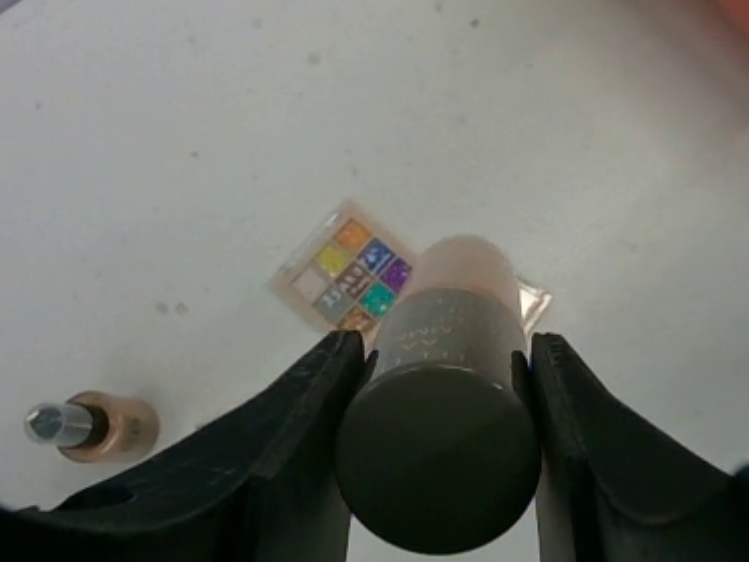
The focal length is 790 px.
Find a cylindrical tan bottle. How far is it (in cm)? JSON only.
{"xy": [99, 426], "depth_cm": 39.1}
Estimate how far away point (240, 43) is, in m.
0.513
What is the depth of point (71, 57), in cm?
50.8
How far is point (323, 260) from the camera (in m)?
0.474
